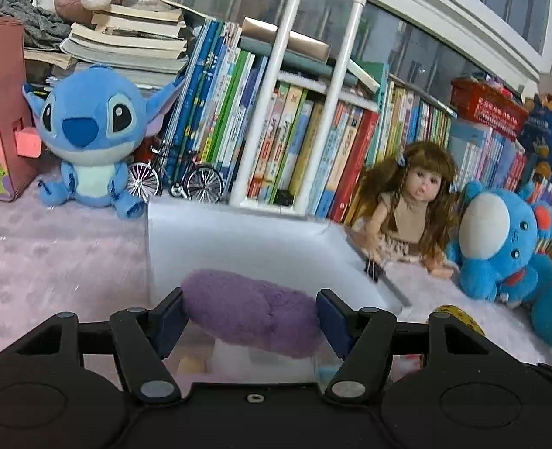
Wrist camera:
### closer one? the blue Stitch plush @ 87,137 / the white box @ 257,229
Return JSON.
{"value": "blue Stitch plush"}

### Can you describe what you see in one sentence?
My black gripper is holding a fuzzy purple object in front of a white tray-like surface, with rows of books, a blue Stitch plush, a small model bicycle, a long-haired doll and another blue plush toy behind it.

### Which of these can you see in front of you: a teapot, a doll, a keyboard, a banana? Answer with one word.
Doll

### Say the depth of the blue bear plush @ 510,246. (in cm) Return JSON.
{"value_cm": 51.0}

